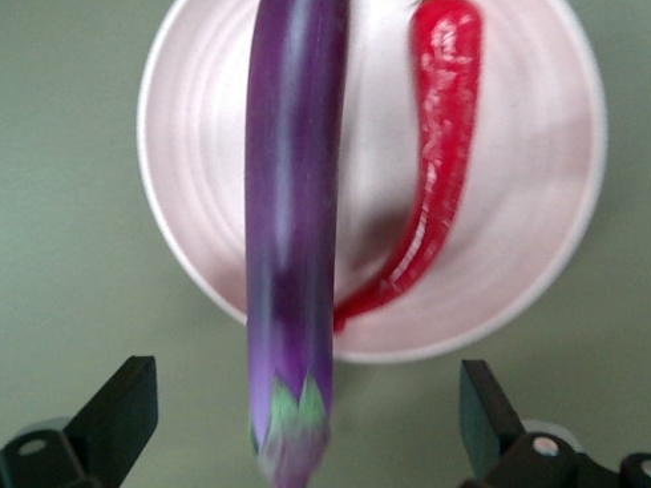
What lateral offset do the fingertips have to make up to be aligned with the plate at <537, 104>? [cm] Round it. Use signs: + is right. 9
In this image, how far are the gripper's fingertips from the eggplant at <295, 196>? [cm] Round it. 7
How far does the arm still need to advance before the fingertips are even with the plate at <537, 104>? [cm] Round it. 7
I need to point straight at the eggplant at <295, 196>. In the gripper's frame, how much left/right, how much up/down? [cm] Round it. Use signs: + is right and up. (-1, 5)
